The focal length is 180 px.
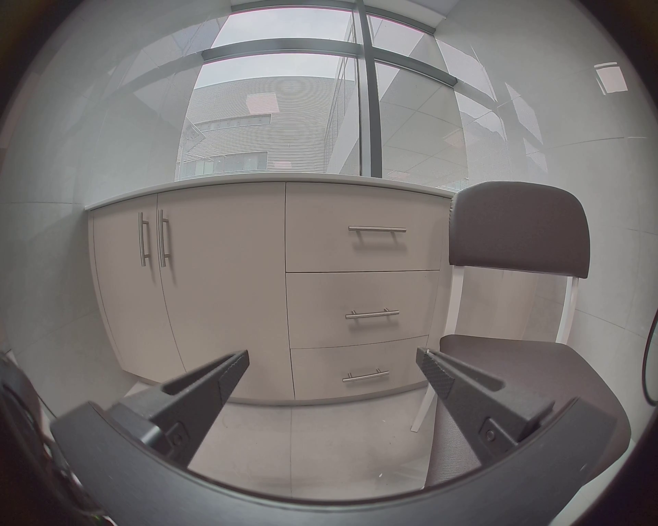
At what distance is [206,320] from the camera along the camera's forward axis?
0.423 m

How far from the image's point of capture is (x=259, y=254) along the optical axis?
0.415 m

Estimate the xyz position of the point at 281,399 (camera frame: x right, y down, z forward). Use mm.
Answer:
(-160, 461, 500)

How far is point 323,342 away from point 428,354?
1.442 ft

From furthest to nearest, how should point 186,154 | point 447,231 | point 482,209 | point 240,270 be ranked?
point 186,154 > point 447,231 > point 240,270 > point 482,209

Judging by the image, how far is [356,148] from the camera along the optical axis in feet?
3.063

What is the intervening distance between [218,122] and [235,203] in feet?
3.007

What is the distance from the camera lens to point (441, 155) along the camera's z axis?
88.6 cm

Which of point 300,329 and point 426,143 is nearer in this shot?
point 300,329

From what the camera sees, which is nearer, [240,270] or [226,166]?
[240,270]

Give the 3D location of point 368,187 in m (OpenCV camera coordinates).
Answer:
(0.103, -0.196, 0.422)

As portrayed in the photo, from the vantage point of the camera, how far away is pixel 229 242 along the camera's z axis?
400 millimetres

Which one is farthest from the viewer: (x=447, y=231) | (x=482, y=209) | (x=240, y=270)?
(x=447, y=231)

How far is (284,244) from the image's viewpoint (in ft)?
1.376

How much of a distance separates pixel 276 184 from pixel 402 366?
682mm

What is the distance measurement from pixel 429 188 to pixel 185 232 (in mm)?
673

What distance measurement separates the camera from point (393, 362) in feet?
1.723

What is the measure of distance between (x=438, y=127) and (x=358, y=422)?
5.359ft

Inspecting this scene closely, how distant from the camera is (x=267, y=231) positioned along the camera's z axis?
40.9cm

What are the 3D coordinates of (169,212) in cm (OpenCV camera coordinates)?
(-42.9, -14.0, 36.1)

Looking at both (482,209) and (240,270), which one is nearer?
(482,209)

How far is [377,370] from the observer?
52.2cm

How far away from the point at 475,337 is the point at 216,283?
25.42 inches
